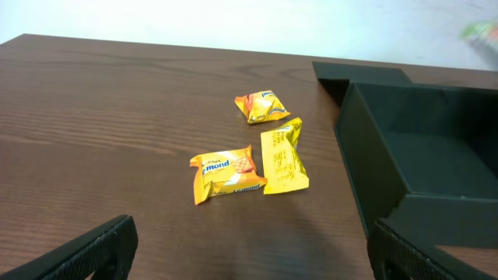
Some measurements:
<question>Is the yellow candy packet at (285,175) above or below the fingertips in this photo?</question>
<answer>above</answer>
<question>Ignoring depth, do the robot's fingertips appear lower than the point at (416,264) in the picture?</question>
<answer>no</answer>
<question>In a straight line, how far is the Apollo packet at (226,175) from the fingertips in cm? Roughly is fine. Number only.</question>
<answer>18</answer>
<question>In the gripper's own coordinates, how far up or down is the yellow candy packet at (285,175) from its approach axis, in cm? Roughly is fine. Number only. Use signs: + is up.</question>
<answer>-9</answer>
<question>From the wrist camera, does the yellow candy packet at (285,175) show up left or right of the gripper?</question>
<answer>right</answer>
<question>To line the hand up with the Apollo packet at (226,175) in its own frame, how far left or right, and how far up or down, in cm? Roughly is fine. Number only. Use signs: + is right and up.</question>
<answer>(-3, -8)</answer>
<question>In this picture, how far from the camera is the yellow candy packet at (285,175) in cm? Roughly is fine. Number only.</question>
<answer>28</answer>
